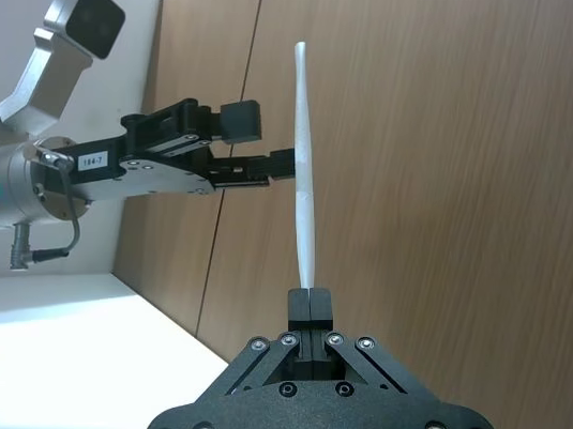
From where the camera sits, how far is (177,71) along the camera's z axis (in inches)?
33.16

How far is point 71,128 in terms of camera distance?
2.736 feet

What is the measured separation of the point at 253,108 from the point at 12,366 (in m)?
0.562

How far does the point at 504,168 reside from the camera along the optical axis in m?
0.427

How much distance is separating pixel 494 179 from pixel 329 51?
0.288 meters

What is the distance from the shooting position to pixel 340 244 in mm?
565

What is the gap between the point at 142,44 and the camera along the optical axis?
2.938ft

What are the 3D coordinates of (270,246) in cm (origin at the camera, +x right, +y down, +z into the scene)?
(-2.5, 4.9, 65.0)

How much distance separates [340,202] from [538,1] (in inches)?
12.11

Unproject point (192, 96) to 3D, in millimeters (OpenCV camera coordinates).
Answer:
(-182, -227, 800)

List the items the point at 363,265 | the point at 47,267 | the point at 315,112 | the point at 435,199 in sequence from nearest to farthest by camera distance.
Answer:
the point at 435,199, the point at 363,265, the point at 315,112, the point at 47,267

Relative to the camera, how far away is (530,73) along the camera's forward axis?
1.350 ft

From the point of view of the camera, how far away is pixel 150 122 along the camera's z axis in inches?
8.03

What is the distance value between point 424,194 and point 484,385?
0.686 feet

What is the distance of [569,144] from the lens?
1.278ft

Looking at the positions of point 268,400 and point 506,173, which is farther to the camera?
point 506,173

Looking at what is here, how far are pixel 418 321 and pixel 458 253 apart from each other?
0.093m

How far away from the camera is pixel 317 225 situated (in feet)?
1.939

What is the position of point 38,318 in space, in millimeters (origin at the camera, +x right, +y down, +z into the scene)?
(-408, 171, 686)

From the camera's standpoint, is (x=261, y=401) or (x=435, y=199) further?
(x=435, y=199)

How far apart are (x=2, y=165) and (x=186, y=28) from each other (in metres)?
0.665

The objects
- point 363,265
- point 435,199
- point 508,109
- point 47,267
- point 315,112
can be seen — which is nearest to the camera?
point 508,109
